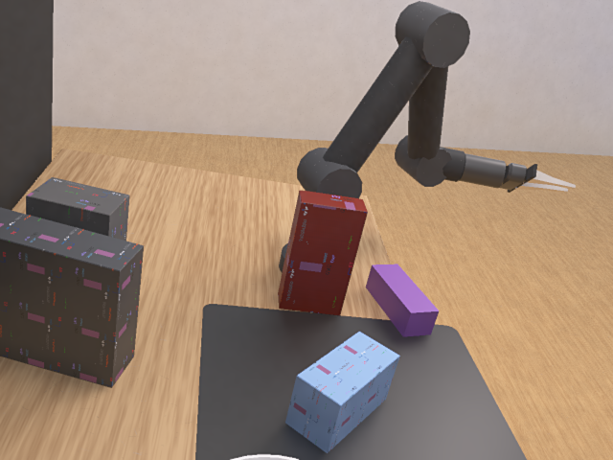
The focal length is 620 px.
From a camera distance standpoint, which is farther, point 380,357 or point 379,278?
point 379,278

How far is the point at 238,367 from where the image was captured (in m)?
0.78

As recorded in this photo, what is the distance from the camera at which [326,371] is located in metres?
0.69

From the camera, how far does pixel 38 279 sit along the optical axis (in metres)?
0.66

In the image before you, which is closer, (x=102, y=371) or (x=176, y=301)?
(x=102, y=371)

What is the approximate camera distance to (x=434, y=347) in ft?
2.94

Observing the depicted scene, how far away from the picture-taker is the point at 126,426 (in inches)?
25.91

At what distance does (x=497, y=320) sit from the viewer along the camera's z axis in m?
2.51

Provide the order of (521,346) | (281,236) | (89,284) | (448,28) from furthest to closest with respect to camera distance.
(521,346) → (281,236) → (448,28) → (89,284)

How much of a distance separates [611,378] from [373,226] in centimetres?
158.0

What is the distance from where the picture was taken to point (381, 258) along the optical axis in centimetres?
111.1

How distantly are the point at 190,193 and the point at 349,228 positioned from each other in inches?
17.67

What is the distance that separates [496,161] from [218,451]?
741mm

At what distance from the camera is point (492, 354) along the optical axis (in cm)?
229.5

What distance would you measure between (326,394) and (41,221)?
365mm

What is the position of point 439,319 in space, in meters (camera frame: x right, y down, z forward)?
(0.521, 0.351, 2.433)

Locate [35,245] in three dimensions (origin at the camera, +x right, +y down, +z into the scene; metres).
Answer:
(-0.281, 0.016, 0.643)
